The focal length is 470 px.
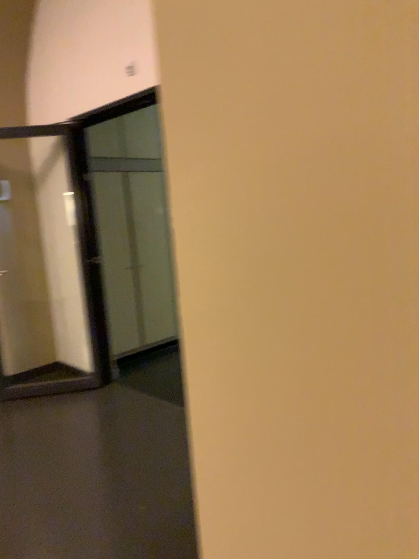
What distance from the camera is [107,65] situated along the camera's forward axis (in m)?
3.16

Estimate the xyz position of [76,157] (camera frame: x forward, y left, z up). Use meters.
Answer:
(4.10, 1.16, 1.02)

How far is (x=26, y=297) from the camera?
14.1 feet

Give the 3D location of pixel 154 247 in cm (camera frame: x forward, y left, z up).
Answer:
(460, 53, 26)

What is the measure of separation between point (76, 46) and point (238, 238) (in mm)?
3238

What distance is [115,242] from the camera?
14.5ft

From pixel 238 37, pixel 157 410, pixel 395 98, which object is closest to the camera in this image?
pixel 395 98

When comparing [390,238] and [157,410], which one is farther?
[157,410]

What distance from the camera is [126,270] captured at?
14.2 ft

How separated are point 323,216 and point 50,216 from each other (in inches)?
151

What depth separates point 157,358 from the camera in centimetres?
453

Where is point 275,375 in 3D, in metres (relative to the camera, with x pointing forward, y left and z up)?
(0.87, -0.12, -0.19)

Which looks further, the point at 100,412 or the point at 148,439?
the point at 100,412

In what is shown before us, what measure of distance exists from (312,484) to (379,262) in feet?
1.40

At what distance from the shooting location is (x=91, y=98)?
11.3 feet

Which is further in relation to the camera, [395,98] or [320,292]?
[320,292]

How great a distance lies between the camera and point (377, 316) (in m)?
0.70

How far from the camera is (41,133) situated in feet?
12.1

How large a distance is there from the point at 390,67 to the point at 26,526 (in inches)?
96.4

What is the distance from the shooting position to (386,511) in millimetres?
737

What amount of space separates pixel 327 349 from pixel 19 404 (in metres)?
3.53

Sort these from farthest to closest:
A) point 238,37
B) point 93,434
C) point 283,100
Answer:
point 93,434 > point 238,37 > point 283,100

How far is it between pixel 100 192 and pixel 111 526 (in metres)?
3.02
